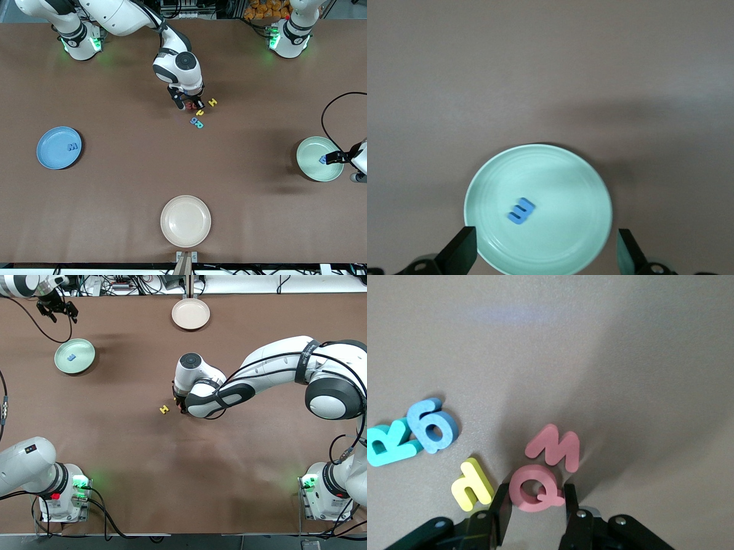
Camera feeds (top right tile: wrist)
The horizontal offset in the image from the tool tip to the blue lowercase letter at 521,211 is 4.7 cm left.
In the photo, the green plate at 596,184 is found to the right of the gripper.
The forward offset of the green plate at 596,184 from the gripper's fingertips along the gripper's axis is 15.9 cm.
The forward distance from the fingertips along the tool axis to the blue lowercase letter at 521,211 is 17.1 cm.
